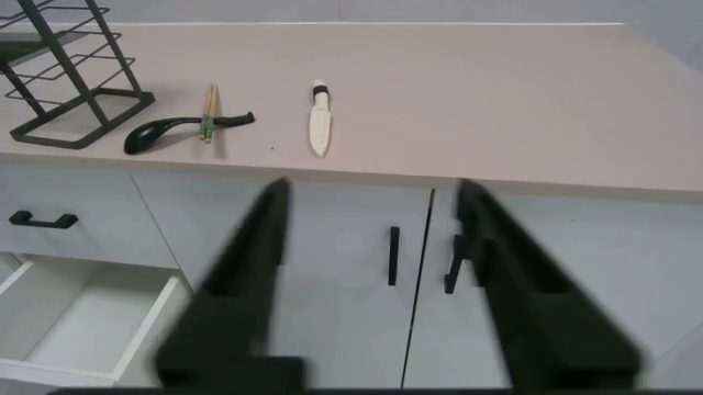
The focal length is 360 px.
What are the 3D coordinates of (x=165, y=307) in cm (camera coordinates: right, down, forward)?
(-31.2, 18.3, 59.9)

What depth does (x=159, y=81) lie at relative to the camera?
0.624 metres

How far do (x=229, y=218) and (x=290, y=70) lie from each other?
30.7 cm

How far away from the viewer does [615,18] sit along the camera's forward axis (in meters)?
0.810

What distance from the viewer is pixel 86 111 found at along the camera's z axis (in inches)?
21.02

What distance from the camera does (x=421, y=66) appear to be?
0.642 metres

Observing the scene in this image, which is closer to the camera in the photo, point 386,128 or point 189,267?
point 386,128

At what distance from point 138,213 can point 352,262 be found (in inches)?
12.64

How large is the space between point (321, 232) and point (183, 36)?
65.9 cm

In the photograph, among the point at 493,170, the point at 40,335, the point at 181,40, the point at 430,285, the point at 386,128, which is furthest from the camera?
the point at 181,40

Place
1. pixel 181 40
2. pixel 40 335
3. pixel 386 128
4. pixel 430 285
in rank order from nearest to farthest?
pixel 386 128 < pixel 430 285 < pixel 40 335 < pixel 181 40

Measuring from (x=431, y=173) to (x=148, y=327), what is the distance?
50.1 centimetres

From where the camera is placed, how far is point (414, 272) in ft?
1.747

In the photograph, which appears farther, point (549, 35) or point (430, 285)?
point (549, 35)

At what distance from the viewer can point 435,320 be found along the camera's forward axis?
24.23 inches

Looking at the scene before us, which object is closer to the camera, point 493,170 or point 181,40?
point 493,170

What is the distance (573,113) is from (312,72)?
0.418 m

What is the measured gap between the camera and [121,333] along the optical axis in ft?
2.312

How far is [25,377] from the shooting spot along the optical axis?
49.3 cm

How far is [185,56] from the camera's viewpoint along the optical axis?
72.7cm

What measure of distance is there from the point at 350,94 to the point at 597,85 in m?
0.400

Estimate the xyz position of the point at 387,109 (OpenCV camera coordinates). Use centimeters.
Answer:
(5.4, -13.1, 51.3)

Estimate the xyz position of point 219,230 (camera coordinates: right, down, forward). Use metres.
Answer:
(-0.190, 0.045, 0.517)
